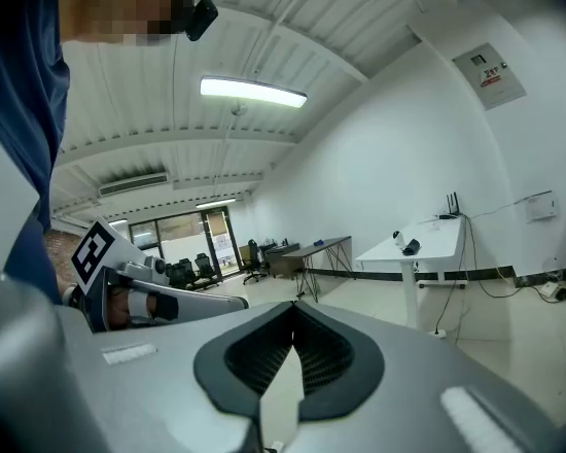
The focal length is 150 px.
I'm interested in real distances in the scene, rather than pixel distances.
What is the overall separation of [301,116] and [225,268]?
4.478 m

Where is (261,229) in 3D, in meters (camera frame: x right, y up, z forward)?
(-0.685, -0.082, 5.022)

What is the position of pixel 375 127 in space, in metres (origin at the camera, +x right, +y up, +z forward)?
(1.129, 1.252, 1.551)

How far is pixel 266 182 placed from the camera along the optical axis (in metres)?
4.188

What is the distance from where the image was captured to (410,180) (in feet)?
4.573

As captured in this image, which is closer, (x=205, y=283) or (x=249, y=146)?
(x=249, y=146)

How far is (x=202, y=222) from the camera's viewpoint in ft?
15.610

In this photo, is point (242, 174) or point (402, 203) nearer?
point (402, 203)

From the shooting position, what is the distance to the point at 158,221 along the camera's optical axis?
164.57 inches

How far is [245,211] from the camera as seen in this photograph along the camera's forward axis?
5190mm

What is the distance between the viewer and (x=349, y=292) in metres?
1.915

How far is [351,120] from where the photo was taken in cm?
179.1

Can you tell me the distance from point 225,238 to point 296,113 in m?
3.985

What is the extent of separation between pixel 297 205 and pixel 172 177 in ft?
9.249

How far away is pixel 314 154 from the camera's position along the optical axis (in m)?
2.530

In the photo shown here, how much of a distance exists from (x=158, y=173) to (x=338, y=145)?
3013 millimetres

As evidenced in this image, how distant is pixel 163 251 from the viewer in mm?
4125

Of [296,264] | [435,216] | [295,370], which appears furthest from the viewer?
[296,264]

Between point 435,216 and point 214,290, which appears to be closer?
point 435,216

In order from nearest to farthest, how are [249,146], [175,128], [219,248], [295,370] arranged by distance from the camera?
[295,370]
[175,128]
[249,146]
[219,248]

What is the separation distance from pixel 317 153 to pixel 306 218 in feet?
4.103

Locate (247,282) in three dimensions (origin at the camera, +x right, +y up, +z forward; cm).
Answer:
(-94.5, -147.0, 394.2)

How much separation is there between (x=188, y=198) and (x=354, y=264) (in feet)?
15.656
